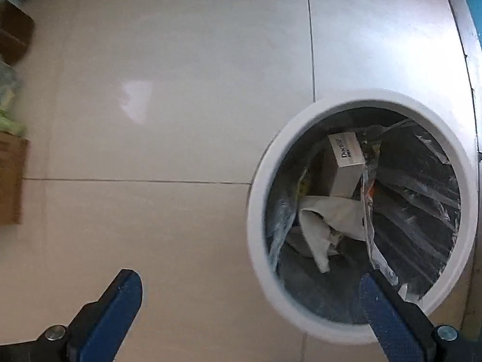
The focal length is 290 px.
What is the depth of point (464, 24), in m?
0.437
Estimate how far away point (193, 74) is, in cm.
51.1
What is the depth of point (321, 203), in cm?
33.9
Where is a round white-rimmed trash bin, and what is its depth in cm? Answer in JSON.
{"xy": [384, 99], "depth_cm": 24.6}
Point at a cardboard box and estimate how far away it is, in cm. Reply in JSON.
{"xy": [5, 170], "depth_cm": 44.9}
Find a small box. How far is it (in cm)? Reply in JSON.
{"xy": [342, 162], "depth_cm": 32.1}
